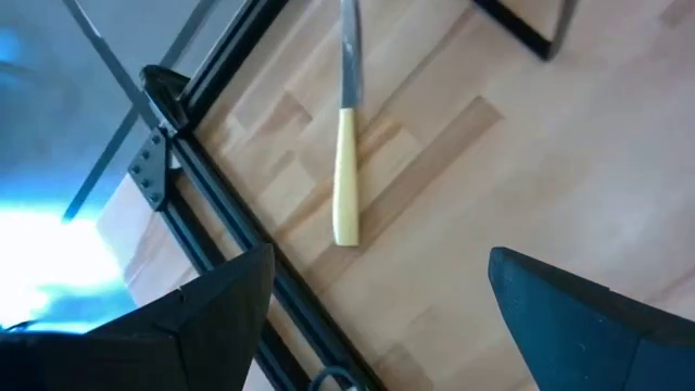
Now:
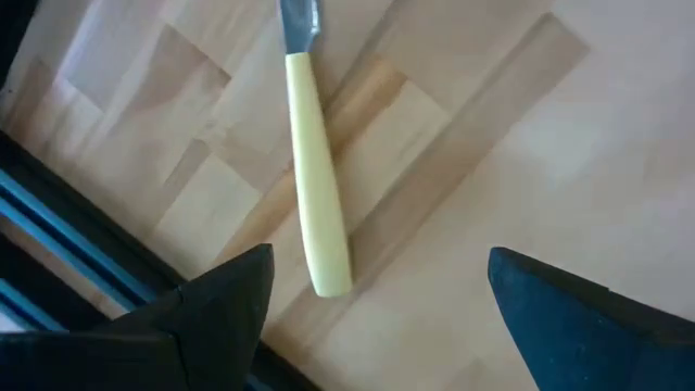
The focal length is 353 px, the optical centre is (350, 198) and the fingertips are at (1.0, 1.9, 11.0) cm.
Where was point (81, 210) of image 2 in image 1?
[224, 183]
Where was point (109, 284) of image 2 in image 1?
[230, 224]
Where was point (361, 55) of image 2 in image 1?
[379, 112]
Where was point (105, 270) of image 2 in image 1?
[230, 216]
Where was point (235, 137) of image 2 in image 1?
[308, 150]
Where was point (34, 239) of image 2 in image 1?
[199, 192]
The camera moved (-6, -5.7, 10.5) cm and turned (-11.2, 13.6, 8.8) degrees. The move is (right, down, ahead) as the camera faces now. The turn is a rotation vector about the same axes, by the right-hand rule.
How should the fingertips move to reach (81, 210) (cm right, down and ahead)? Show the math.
In image 1: (224, 183)
Lens distortion: small
With the camera's turn undone = (224, 183) rotated by (11.2, -13.6, -8.8) degrees = (107, 136)
Shift in y = 136 - 210 = -74 px
Pixels from centre = 136 - 198 = -62 px
Depth = (focal length × move down - pixels from centre × move ahead) / shift = (353 × (-5.7) - (-62) × 10.5) / (-74) = (-2012.1 - (-651)) / (-74) = -1361.1 / (-74) = 18.4 cm
Right of the camera ≈ -14.2 cm
Down from the camera ≈ 0.6 cm
From the fingertips = (right, down, depth) - fingertips = (-14.2, 0.6, 18.4) - (1.0, 1.9, 11.0) = (-15.2, -1.3, 7.4) cm
Between the fingers? no
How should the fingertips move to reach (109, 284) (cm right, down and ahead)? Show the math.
In image 1: (230, 224)
Lens distortion: small
With the camera's turn undone = (230, 224) rotated by (11.2, -13.6, -8.8) degrees = (127, 181)
Shift in y = 181 - 284 = -103 px
Pixels from centre = 181 - 198 = -17 px
Depth = (focal length × move down - pixels from centre × move ahead) / shift = (353 × (-5.7) - (-17) × 10.5) / (-103) = (-2012.1 - (-178.5)) / (-103) = -1833.6 / (-103) = 17.8 cm
Right of the camera ≈ -12.3 cm
Down from the camera ≈ 4.4 cm
From the fingertips = (right, down, depth) - fingertips = (-12.3, 4.4, 17.8) - (1.0, 1.9, 11.0) = (-13.3, 2.5, 6.8) cm
Between the fingers? no
